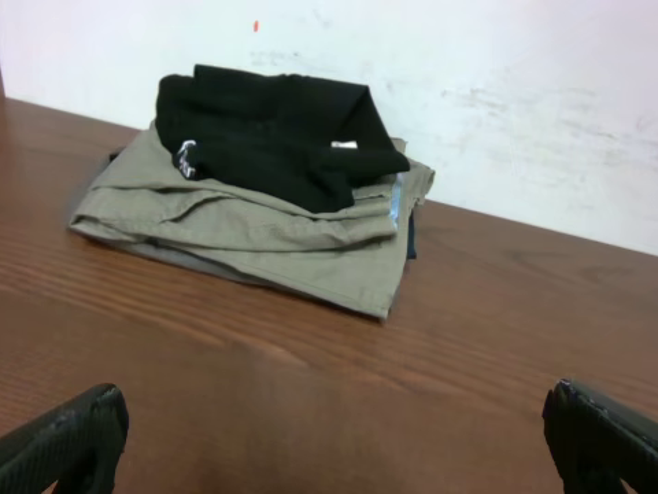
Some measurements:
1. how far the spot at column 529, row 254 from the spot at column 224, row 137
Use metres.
Somewhere around 0.377 m.
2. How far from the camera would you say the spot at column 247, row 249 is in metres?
0.359 m.
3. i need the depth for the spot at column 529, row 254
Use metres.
0.533 m from the camera.
